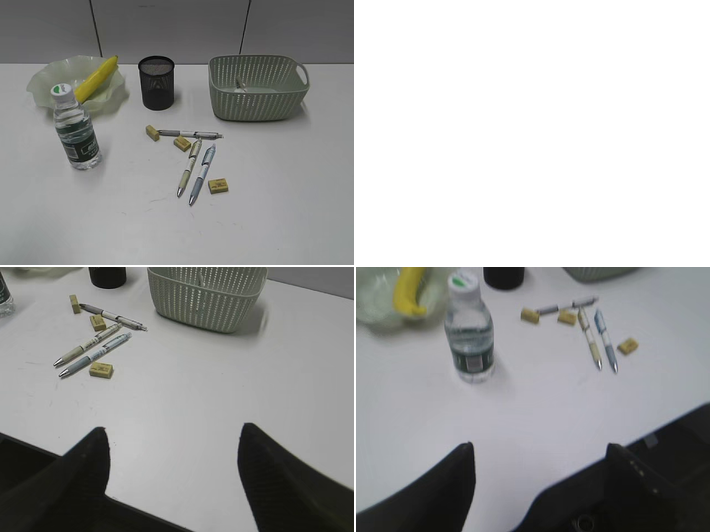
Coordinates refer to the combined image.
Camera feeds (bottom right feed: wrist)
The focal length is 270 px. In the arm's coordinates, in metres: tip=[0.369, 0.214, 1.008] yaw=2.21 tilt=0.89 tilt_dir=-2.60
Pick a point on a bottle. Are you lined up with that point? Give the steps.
Bottle: pixel (470, 334)
Going straight down, the gripper lands at: (511, 517)
Gap right in the picture ≈ -0.062 m
Gap up in the picture ≈ 0.181 m
Picture right, in the arm's axes = (cos(yaw), sin(yaw)) = (cos(2.21), sin(2.21)) = (-0.597, 0.803)
Picture up, in the arm's axes = (-sin(yaw), cos(yaw)) = (-0.803, -0.597)
Move = gap right · picture right + gap up · picture up = -0.062 · (-0.597, 0.803) + 0.181 · (-0.803, -0.597) = (-0.108, -0.158) m
New position = tip + move = (0.369, 0.214) + (-0.108, -0.158) = (0.261, 0.056) m
Distance to move = √((-0.108)² + (-0.158)²) = 0.191 m
Lined up (within 0.02 m)? 0.191 ≥ 0.02, so no
